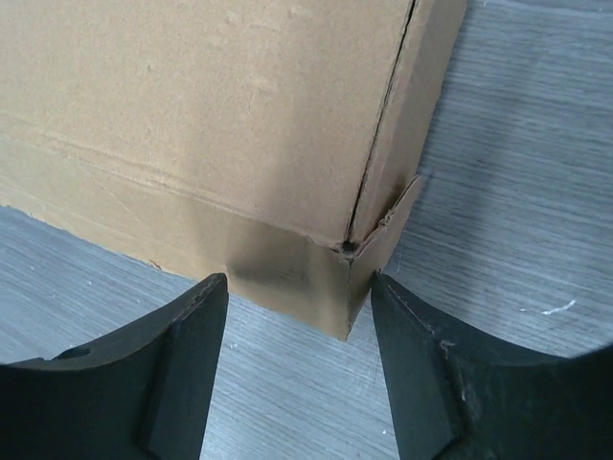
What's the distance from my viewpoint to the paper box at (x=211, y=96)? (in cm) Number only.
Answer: 12.2
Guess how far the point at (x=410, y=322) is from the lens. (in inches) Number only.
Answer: 3.7
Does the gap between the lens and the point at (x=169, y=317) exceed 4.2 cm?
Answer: yep
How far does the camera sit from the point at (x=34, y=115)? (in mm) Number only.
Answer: 149
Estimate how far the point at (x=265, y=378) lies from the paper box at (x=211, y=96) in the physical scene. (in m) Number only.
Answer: 0.148
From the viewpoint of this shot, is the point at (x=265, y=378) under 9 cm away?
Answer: nope
